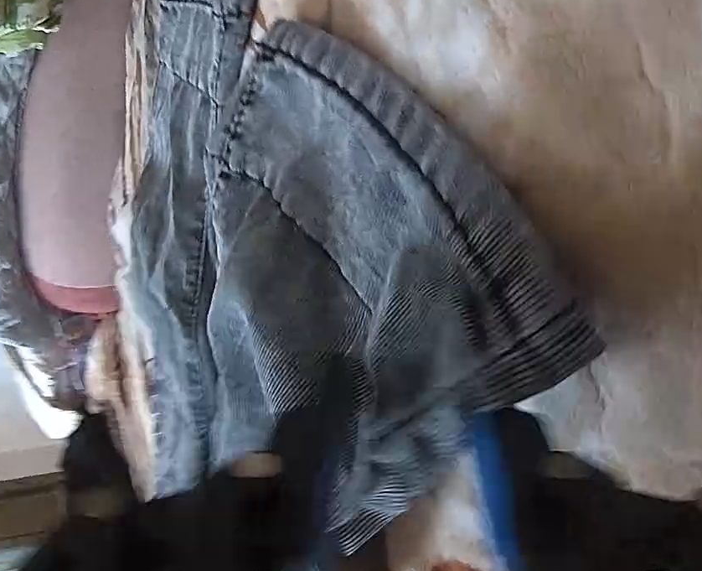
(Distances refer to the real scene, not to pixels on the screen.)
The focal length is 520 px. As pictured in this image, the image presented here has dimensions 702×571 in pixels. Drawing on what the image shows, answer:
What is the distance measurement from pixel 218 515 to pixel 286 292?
10.2 centimetres

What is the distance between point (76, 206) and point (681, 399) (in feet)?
2.669

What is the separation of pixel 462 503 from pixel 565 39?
140mm

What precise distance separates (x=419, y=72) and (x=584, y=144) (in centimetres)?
5.7

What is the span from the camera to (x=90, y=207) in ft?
2.387

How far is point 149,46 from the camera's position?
0.419 metres

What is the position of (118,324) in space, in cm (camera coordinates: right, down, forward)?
(-42.2, 7.8, 86.6)

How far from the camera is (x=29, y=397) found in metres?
0.979

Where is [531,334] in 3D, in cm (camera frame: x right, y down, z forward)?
(4.0, 1.2, 10.9)

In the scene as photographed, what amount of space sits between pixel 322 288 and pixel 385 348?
0.119 feet

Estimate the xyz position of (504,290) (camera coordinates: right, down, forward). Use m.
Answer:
(0.034, 0.001, 0.112)

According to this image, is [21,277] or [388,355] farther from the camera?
[21,277]

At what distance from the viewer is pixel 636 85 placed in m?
0.086

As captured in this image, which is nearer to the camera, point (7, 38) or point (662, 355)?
point (662, 355)

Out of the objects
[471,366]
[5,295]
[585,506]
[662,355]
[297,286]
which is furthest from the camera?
[5,295]

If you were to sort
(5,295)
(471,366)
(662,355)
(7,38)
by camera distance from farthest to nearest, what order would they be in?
(5,295)
(7,38)
(471,366)
(662,355)

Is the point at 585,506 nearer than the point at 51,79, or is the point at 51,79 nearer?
the point at 585,506

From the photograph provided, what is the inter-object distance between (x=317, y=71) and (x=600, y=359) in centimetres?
12.4

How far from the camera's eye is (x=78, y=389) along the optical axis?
98.7 centimetres

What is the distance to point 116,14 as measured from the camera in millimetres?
554

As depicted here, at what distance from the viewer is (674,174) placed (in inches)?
3.35

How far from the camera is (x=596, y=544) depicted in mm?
58

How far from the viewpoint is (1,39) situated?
0.474 m
